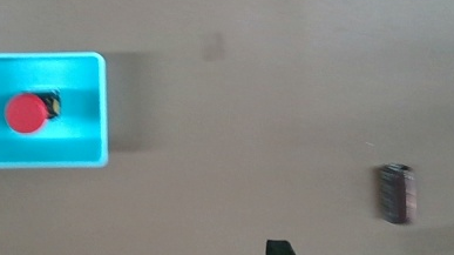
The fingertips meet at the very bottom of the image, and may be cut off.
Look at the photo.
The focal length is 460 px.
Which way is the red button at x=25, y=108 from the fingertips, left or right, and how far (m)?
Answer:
left 0.119 m
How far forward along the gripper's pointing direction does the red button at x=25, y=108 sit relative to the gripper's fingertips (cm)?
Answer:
26.1 cm
